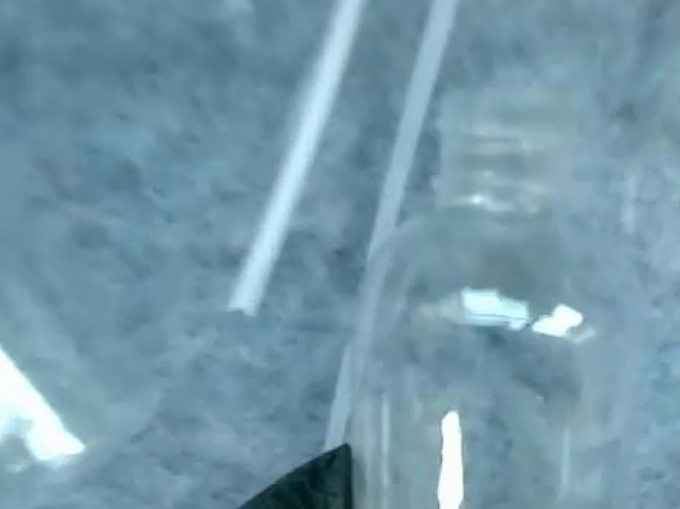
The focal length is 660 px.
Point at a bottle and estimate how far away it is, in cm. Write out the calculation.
Pixel: (493, 347)
Edge pixels: (354, 385), (624, 399)
Size in the image = √((624 − 354)² + (399 − 385)²) = 270 px
Real size ≈ 4.6 cm
Distance = focal length × real size ÷ size in the image = 660 × 4.6 ÷ 270 = 11.2 cm
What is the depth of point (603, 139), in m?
0.10
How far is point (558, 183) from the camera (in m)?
0.11
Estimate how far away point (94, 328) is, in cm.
11.8
